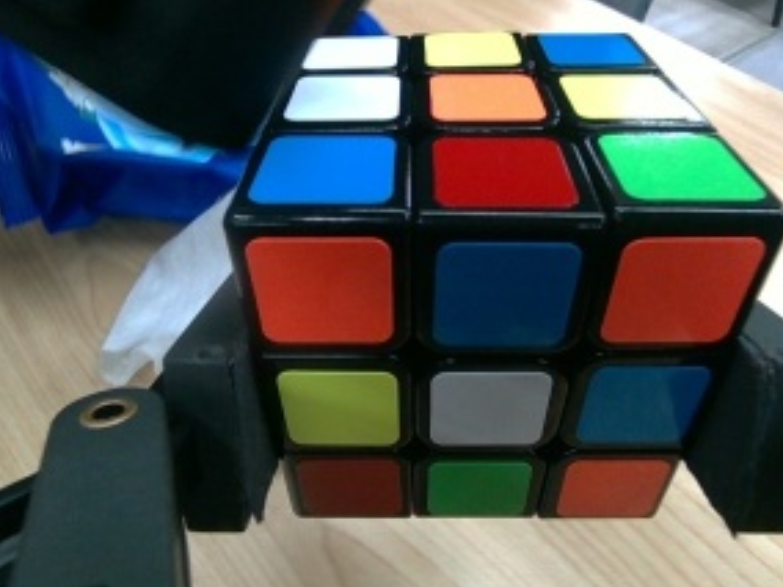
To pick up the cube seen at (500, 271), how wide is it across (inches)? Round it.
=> Around 2 in
